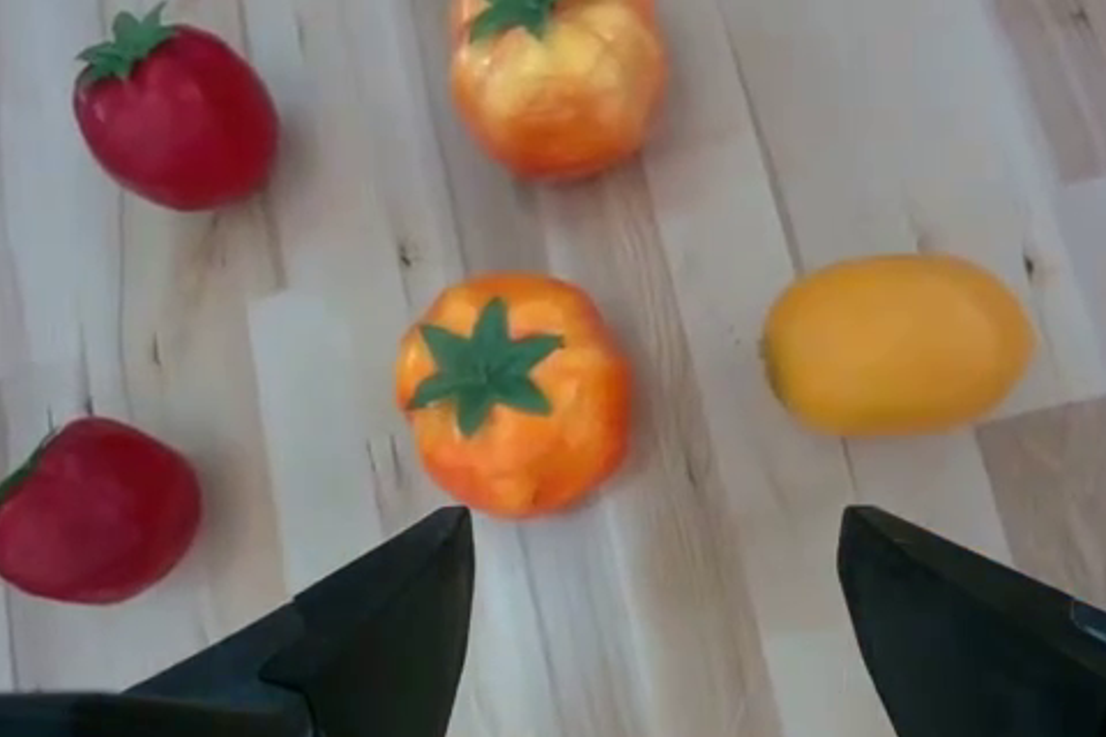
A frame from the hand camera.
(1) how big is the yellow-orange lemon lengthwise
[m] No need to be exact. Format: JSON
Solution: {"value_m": 0.08}
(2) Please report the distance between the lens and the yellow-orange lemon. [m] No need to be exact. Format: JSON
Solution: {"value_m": 0.21}
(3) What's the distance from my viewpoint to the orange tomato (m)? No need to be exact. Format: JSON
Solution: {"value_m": 0.22}
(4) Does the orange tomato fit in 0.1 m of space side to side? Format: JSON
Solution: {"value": true}
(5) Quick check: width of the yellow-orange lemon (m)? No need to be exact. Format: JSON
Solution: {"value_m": 0.05}
